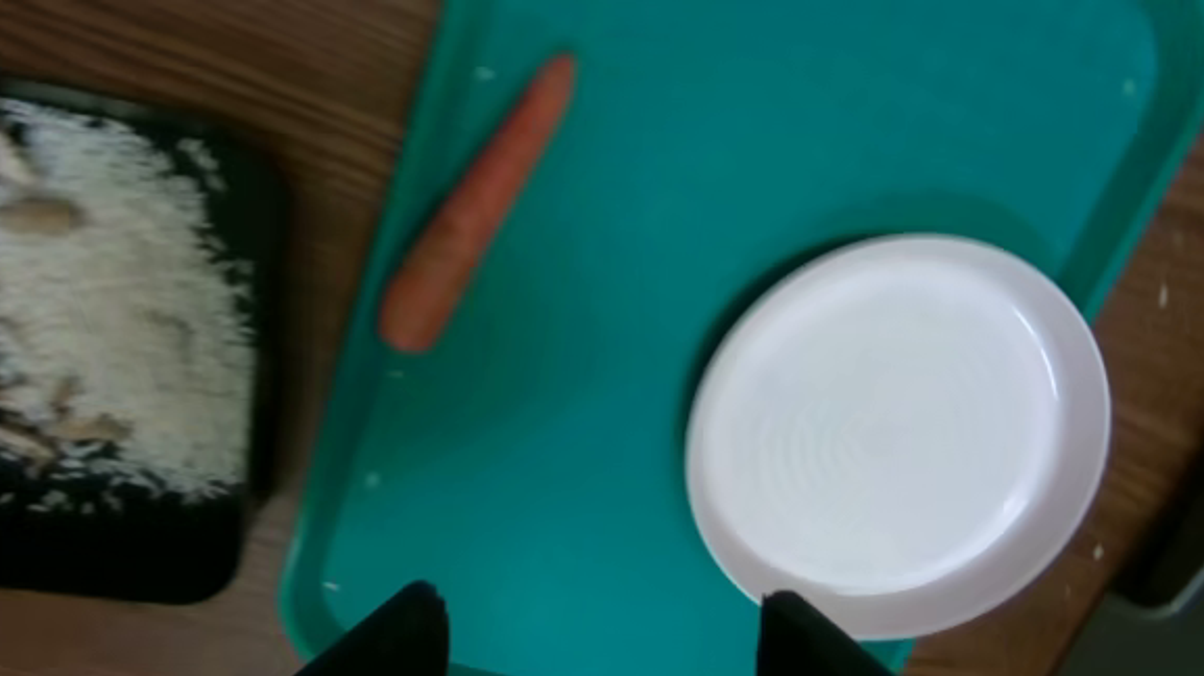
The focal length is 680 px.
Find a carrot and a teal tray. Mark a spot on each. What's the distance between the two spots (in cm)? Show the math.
Carrot: at (424, 291), depth ≈ 25.5 cm
Teal tray: at (796, 126), depth ≈ 27.9 cm
Difference in the image plane ≈ 16.3 cm
Depth difference = 27.9 - 25.5 = 2.4 cm
Straight-line distance = √(difference in the image plane² + depth difference²) = √(16.3² + 2.4²) = 16.5 cm
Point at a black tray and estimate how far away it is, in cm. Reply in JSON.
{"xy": [151, 551], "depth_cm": 29.1}
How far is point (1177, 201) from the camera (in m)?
0.31
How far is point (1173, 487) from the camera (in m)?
0.36
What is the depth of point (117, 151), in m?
0.25
